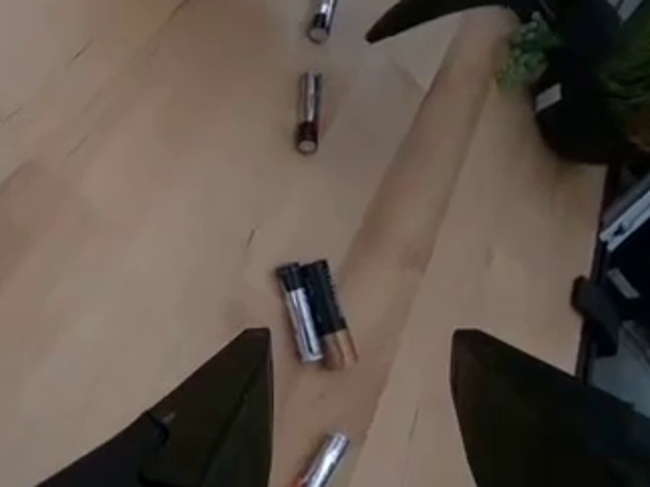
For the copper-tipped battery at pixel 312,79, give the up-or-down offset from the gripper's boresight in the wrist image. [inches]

up 0.8

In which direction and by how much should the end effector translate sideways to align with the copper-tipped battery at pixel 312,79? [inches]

left 0.2

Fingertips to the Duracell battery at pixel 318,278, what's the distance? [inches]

7.0

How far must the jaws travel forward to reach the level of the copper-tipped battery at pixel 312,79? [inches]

9.3

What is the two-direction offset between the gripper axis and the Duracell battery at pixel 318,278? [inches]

left 0.1, down 2.2

